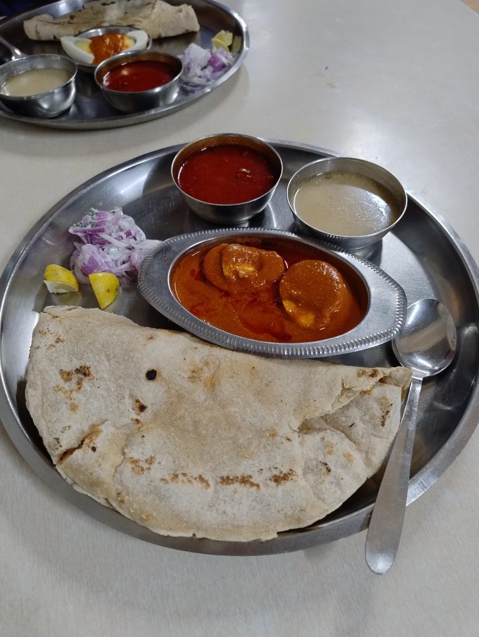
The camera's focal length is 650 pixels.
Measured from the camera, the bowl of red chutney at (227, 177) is 47.5 cm away.
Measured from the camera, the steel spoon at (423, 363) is 39.5 cm away.
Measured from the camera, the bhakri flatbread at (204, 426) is 35.1 cm away.
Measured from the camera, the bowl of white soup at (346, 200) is 46.5 cm away.
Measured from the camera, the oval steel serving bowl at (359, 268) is 41.2 cm away.
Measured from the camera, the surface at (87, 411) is 35.8 cm away.
